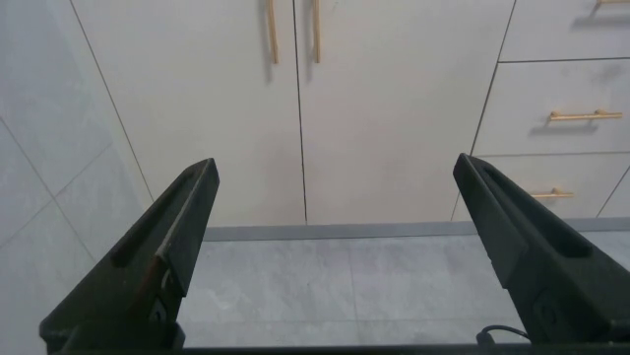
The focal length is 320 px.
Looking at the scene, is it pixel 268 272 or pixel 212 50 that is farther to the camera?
pixel 268 272

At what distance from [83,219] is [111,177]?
127mm

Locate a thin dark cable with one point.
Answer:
(485, 335)

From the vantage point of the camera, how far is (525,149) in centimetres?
77.4

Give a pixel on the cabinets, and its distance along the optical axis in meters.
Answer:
(395, 117), 0.721 meters

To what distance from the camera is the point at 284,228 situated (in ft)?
3.251

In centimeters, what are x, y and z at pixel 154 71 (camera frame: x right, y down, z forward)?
(-32.5, -22.6, 65.5)

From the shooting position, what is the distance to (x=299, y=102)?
2.288 ft

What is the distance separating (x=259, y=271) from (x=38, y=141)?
0.602 metres

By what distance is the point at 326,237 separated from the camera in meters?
1.019

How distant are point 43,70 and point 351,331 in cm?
84.2

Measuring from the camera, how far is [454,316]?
2.690 ft

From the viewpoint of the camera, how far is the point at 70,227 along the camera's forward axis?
0.618 meters

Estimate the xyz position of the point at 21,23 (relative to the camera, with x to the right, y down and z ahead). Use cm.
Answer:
(-47.7, -26.0, 52.2)

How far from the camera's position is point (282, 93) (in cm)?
68.4

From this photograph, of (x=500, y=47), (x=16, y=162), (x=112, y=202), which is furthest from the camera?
(x=112, y=202)

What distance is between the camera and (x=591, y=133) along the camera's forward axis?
0.754 m

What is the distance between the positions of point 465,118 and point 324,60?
13.63 inches

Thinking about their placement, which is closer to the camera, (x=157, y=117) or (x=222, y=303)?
(x=157, y=117)
